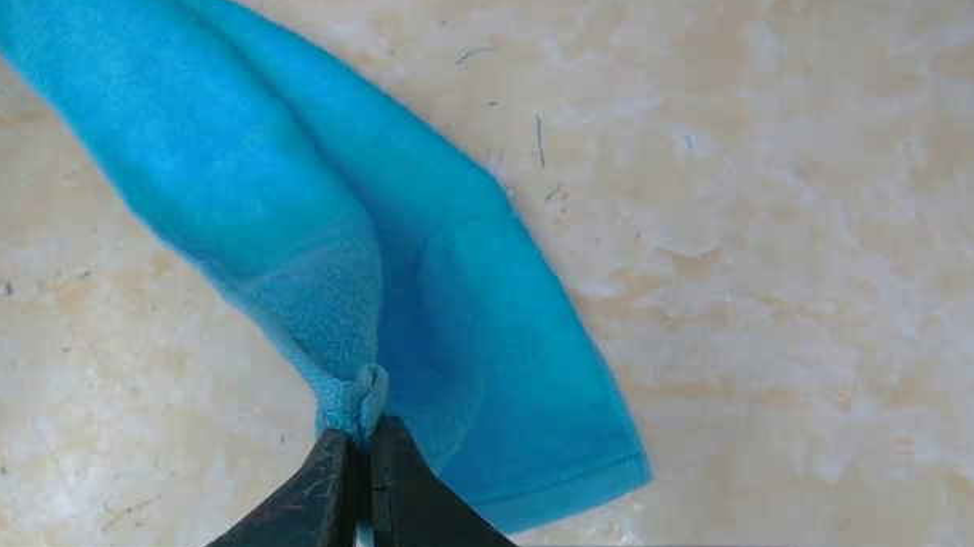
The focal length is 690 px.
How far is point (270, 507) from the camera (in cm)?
9.2
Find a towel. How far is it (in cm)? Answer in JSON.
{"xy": [347, 227], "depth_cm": 29.6}
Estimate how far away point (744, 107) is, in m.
0.312
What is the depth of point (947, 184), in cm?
29.6
